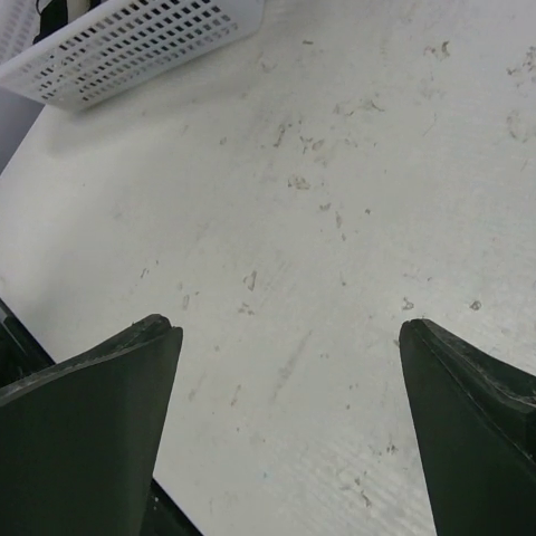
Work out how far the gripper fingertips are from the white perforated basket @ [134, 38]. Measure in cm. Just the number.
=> 39.6
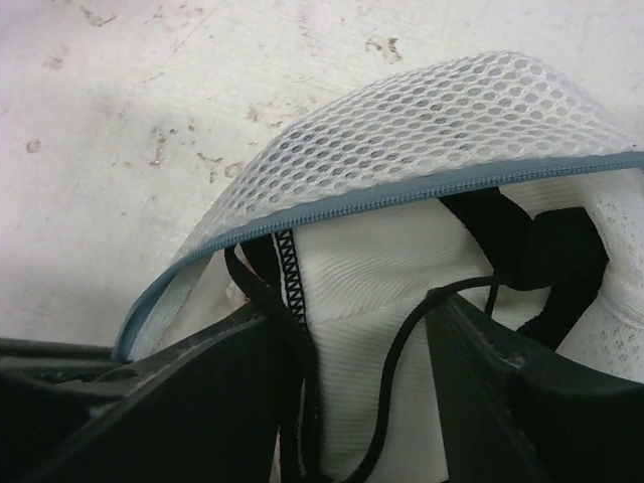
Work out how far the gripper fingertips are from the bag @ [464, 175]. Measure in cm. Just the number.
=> 5.9
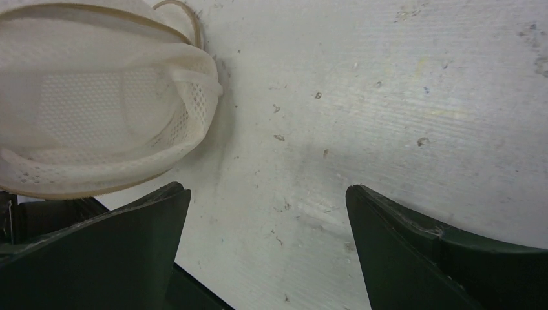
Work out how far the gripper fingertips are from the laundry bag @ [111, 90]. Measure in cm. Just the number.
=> 12.7
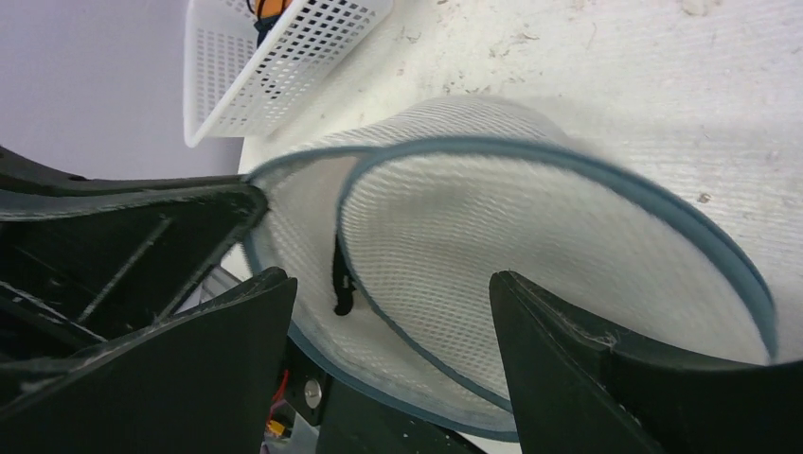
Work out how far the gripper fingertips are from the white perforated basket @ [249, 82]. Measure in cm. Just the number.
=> 36.7
